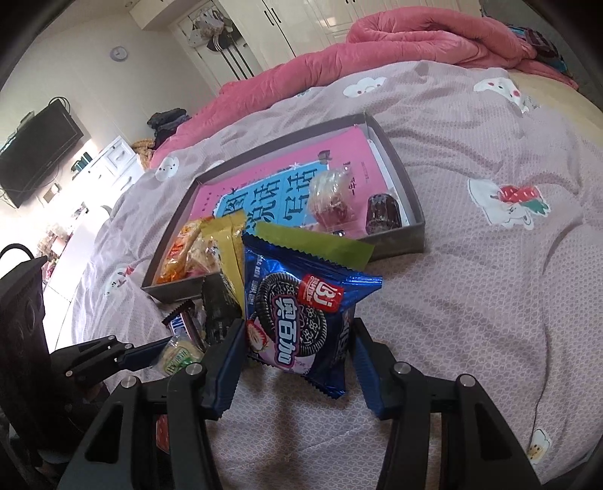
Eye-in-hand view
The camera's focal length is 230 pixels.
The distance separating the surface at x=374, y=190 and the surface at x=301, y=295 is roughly 15 cm.
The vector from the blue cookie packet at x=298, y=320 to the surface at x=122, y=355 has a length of 15 cm.
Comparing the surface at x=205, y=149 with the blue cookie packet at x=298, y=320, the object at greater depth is the surface at x=205, y=149.
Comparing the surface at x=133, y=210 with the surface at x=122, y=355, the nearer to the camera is the surface at x=122, y=355.
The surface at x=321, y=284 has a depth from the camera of 10 cm.
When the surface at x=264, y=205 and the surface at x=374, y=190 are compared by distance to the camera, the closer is the surface at x=374, y=190.
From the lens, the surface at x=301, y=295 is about 10 cm away.
